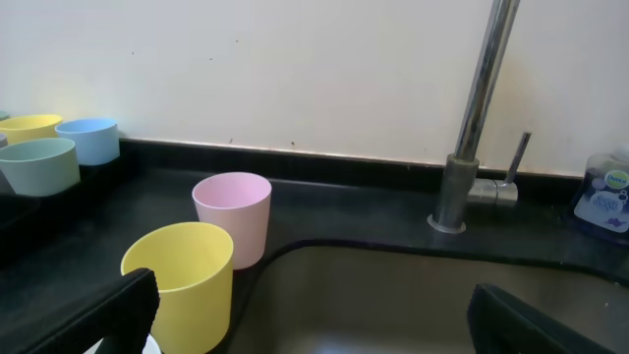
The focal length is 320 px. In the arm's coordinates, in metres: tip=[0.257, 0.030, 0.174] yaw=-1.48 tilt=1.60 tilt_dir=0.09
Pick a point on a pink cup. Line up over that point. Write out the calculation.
Pink cup: at (233, 216)
Spot straight below the gripper: below the image
Error right in the image: about -0.076 m
Error up in the image: about 0.171 m
Image right, in the arm's axes = (cos(yaw), sin(yaw)) = (cos(-1.48), sin(-1.48)) = (0.091, -0.996)
Image up, in the arm's axes = (-sin(yaw), cos(yaw)) = (0.996, 0.091)
Move = error right * image right + error up * image up = -0.076 * (0.091, -0.996) + 0.171 * (0.996, 0.091) = (0.163, 0.091) m
New position = tip + move = (0.257, 0.030) + (0.163, 0.091) = (0.420, 0.121) m
Distance to move = sqrt(0.163^2 + 0.091^2) = 0.187 m
Already lined up (within 0.02 m)? 0.187 >= 0.02, so no
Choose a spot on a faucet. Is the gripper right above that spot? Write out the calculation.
Faucet: at (476, 117)
Spot straight below the gripper: below the image
Error right in the image: about 0.173 m
Error up in the image: about 0.278 m
Image right, in the arm's axes = (cos(yaw), sin(yaw)) = (cos(-1.48), sin(-1.48)) = (0.091, -0.996)
Image up, in the arm's axes = (-sin(yaw), cos(yaw)) = (0.996, 0.091)
Move = error right * image right + error up * image up = 0.173 * (0.091, -0.996) + 0.278 * (0.996, 0.091) = (0.293, -0.147) m
New position = tip + move = (0.257, 0.030) + (0.293, -0.147) = (0.550, -0.117) m
Distance to move = sqrt(0.293^2 + (-0.147)^2) = 0.328 m
Lined up (within 0.02 m)? 0.328 >= 0.02, so no
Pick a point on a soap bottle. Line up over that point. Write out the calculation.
Soap bottle: at (600, 201)
Spot straight below the gripper: below the image
Error right in the image: about 0.337 m
Error up in the image: about 0.264 m
Image right, in the arm's axes = (cos(yaw), sin(yaw)) = (cos(-1.48), sin(-1.48)) = (0.091, -0.996)
Image up, in the arm's axes = (-sin(yaw), cos(yaw)) = (0.996, 0.091)
Move = error right * image right + error up * image up = 0.337 * (0.091, -0.996) + 0.264 * (0.996, 0.091) = (0.294, -0.312) m
New position = tip + move = (0.257, 0.030) + (0.294, -0.312) = (0.551, -0.282) m
Distance to move = sqrt(0.294^2 + (-0.312)^2) = 0.429 m
Already lined up (within 0.02 m)? 0.429 >= 0.02, so no
